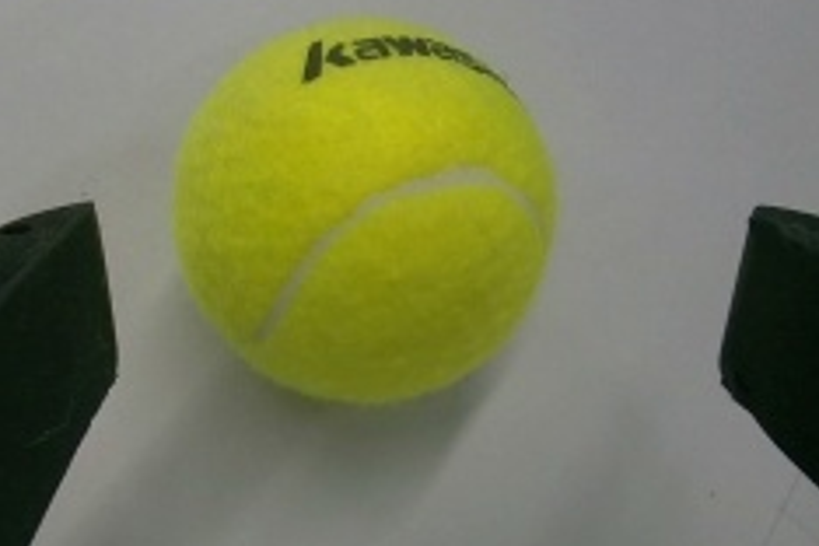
How wide must the gripper open to fit around the yellow-green tennis ball located at (x=369, y=187) in centimetres? -> approximately 6.1 cm
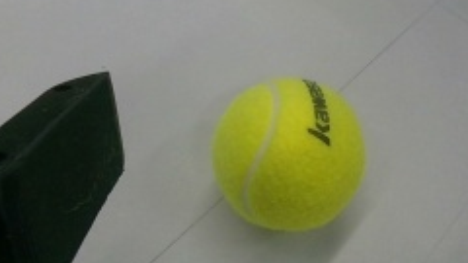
How wide must the gripper open to fit around the tennis ball located at (x=289, y=147) in centimetres? -> approximately 6.1 cm
